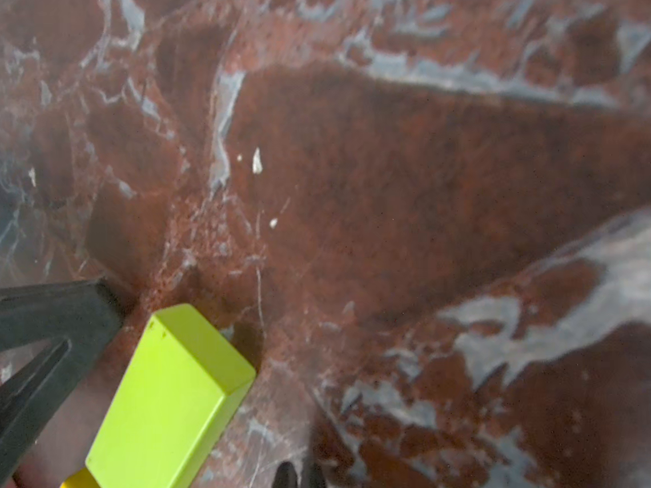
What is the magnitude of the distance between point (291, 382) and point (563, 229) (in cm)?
7.0

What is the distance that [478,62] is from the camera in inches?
3.20

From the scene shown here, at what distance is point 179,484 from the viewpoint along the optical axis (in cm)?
10.5

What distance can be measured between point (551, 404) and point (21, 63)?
195 mm

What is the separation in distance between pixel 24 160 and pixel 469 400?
0.17 metres

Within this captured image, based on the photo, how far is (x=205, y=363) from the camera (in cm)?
9.6

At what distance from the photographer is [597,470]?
0.08 metres

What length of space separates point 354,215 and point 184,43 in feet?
0.23

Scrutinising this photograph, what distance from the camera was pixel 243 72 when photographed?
10.2 centimetres

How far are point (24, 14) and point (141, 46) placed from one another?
64 millimetres

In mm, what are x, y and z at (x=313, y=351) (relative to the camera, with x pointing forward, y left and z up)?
(99, 4, -26)

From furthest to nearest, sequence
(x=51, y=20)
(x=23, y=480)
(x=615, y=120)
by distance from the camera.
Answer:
(x=23, y=480)
(x=51, y=20)
(x=615, y=120)

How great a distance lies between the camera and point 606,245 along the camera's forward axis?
75 mm

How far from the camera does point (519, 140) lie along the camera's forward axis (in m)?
0.08

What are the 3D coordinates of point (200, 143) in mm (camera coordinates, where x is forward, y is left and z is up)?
(109, 36, 27)

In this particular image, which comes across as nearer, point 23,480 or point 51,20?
point 51,20

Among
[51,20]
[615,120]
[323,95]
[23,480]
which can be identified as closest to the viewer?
[615,120]

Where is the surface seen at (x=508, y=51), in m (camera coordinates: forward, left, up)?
(0.079, -0.035, 0.035)

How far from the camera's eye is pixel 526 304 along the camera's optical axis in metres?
0.08

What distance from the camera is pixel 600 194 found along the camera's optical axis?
7.5 cm

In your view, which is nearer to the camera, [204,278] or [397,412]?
[397,412]

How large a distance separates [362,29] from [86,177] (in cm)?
10.3
